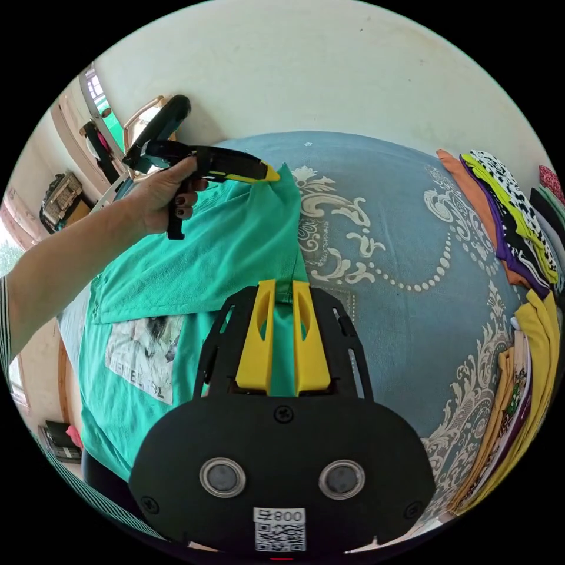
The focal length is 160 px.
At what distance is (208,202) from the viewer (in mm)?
346

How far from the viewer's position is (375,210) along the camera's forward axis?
28.0cm

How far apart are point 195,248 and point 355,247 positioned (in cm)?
29.0

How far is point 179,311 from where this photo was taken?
0.238m

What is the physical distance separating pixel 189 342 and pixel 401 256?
37.0 centimetres

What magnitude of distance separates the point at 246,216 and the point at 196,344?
241mm

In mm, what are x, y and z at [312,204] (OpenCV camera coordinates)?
(55, -166, 307)

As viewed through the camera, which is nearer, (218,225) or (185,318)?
(185,318)

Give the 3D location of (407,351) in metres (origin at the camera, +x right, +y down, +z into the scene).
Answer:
(0.166, 0.089, 0.175)

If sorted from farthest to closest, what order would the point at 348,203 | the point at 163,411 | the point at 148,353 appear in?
the point at 348,203 > the point at 148,353 > the point at 163,411

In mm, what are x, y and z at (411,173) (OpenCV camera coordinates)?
(364, -323, 318)

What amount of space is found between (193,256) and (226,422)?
0.299 m

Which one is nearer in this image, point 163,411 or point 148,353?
point 163,411

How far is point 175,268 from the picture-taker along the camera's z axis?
0.273 meters

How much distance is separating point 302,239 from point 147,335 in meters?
0.339

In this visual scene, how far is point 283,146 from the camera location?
0.435m

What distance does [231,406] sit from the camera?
4.5cm

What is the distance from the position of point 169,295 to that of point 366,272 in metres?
0.338

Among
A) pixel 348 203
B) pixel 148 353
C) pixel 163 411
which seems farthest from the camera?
pixel 348 203

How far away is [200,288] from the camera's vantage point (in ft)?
0.819

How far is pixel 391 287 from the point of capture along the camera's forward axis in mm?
217

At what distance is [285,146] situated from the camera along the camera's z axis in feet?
1.429

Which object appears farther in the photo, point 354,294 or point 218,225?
point 218,225
